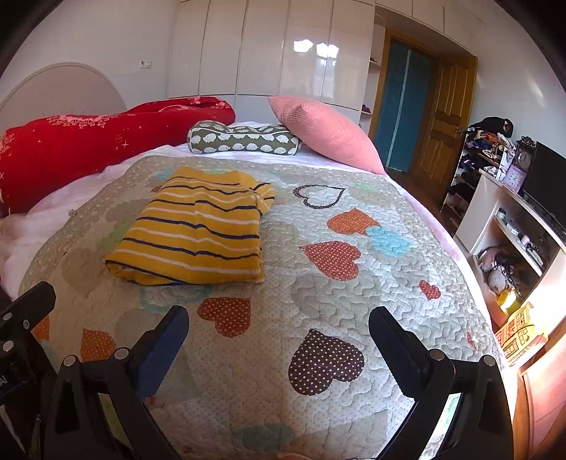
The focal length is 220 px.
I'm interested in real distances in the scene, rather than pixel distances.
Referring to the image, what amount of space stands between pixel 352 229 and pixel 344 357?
25.3cm

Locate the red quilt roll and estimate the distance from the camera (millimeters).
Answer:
[106, 142], 503 millimeters

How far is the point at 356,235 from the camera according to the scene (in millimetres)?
374

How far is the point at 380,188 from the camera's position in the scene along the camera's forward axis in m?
0.58

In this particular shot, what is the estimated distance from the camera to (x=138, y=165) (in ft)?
1.81

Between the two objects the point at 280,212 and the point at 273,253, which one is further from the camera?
the point at 280,212

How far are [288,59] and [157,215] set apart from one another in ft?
7.06

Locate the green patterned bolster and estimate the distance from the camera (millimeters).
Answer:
[244,140], 693 millimeters

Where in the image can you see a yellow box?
[518,329]

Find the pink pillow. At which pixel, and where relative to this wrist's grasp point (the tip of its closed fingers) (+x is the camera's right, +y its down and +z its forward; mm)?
(329, 134), offset (154, -372, 467)

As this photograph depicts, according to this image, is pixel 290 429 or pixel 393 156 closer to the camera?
pixel 290 429

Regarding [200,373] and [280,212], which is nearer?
[200,373]

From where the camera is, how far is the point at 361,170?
0.72m

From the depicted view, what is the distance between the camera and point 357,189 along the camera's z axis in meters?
0.51

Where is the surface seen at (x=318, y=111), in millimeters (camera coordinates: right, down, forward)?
(112, -382, 534)

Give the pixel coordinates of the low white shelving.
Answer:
(509, 226)

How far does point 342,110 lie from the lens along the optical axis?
5.964 ft

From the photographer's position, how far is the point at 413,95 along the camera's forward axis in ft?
6.93

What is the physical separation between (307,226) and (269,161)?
0.37m

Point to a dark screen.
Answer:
(547, 184)

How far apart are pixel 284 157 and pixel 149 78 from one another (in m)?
2.00

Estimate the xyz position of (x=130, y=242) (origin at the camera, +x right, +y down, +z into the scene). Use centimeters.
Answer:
(-18.9, -0.3, 23.0)

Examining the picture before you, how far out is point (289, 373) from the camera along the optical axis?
0.18 m
